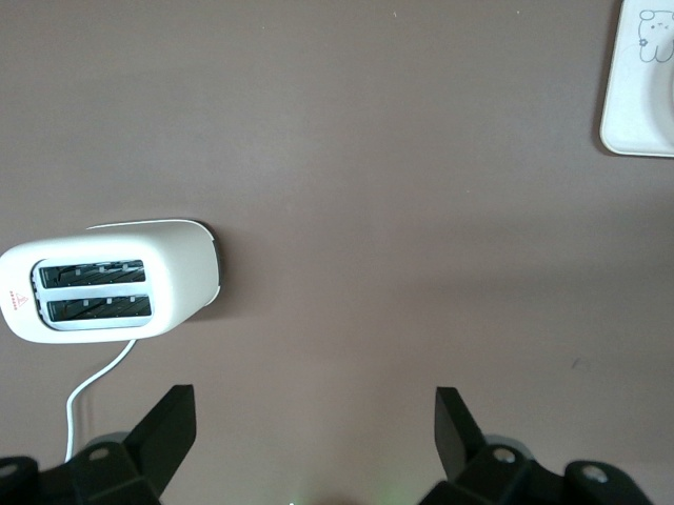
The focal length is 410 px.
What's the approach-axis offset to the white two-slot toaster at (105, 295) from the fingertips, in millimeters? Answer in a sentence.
In the gripper's forward direction, the gap from the tips to the white two-slot toaster at (105, 295) measures 316 mm.
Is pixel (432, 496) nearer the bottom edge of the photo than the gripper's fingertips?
Yes.
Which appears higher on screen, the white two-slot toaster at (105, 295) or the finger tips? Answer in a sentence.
The white two-slot toaster at (105, 295) is higher in the image.
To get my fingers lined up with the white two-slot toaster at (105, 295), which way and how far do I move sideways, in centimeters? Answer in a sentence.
The side offset from the fingertips to the white two-slot toaster at (105, 295) works out to 26.8 cm to the left.
